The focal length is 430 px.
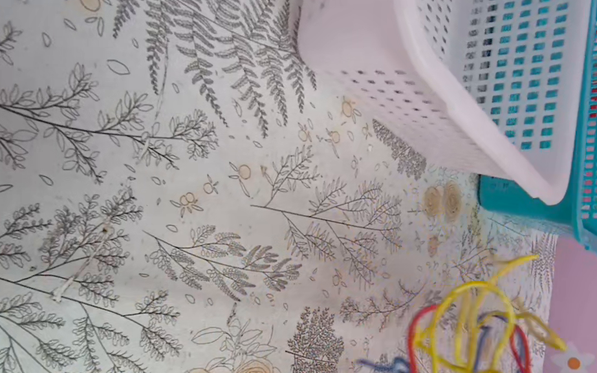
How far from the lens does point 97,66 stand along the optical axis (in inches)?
8.18

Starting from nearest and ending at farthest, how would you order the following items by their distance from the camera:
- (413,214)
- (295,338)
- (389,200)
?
1. (295,338)
2. (389,200)
3. (413,214)

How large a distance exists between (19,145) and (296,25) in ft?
0.603

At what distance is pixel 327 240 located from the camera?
311 millimetres

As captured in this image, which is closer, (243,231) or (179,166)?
(179,166)

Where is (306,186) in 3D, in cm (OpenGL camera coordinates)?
(0.5, -0.2, -29.9)

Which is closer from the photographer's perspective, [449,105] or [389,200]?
[449,105]

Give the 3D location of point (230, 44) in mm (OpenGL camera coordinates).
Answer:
(-39, 72, -263)

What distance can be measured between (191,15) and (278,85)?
0.212 ft

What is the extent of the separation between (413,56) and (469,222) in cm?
32.0

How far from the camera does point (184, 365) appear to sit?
22.2 centimetres

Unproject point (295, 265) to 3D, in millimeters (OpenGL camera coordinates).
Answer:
(-2, -51, -286)

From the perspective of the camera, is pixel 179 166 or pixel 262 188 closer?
pixel 179 166

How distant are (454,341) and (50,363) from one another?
1.276 ft

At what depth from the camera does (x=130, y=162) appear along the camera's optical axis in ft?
0.701

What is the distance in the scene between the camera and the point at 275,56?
287mm

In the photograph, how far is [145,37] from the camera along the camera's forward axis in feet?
0.741

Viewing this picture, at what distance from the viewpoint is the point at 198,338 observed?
23.0cm

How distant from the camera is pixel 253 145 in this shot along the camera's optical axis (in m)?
0.268

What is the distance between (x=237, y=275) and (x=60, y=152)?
110mm

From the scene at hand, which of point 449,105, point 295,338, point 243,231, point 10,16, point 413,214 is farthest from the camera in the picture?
point 413,214

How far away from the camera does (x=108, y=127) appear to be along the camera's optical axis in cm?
20.8

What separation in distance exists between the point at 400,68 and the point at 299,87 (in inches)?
3.10
